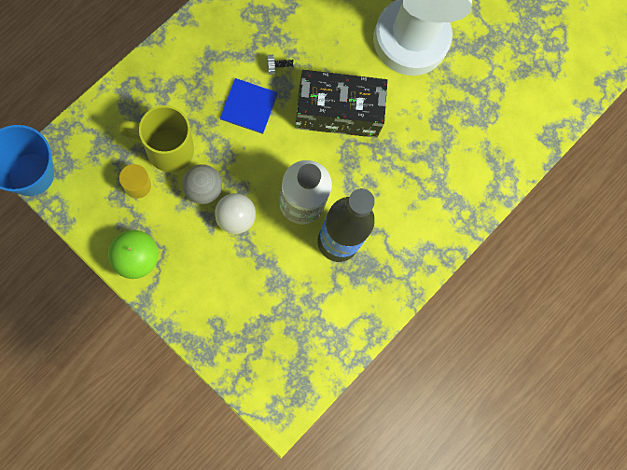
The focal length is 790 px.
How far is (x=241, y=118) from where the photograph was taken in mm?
1151

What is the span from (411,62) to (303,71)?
0.547 ft

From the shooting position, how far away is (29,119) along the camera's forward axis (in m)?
2.088

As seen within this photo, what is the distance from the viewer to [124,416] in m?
1.952

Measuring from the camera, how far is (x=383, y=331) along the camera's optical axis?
3.641ft

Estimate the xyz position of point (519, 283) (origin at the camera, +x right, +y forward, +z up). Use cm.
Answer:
(54.6, 210.9, -12.8)

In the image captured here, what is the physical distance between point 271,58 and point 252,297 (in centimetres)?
35.0

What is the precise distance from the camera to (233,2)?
1195 mm

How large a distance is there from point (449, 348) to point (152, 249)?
1.181 m

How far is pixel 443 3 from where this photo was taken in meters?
0.995

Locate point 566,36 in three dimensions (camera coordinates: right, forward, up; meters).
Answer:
(0.392, 1.230, 0.306)

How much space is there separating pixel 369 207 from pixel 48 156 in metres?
0.443

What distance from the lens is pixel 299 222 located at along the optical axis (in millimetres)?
1122

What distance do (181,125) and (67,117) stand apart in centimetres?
17.0

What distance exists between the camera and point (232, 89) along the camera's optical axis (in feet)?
3.805

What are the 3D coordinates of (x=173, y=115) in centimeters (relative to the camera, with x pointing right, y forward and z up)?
(-19.3, 108.6, 16.5)

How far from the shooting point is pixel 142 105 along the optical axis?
3.769 feet
